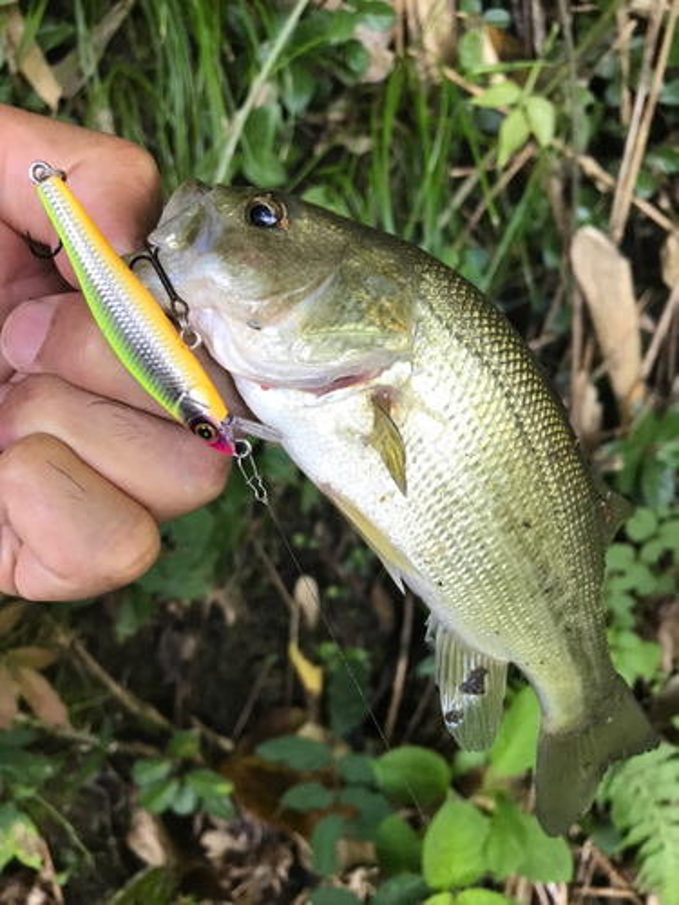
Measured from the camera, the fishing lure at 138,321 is six inches away.
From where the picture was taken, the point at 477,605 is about eight inches away.
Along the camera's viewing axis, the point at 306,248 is seven inches out.
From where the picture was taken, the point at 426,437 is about seven inches away.
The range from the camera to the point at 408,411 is seven inches.
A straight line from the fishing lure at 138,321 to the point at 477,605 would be four inches long.
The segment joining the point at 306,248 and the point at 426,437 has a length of two inches.
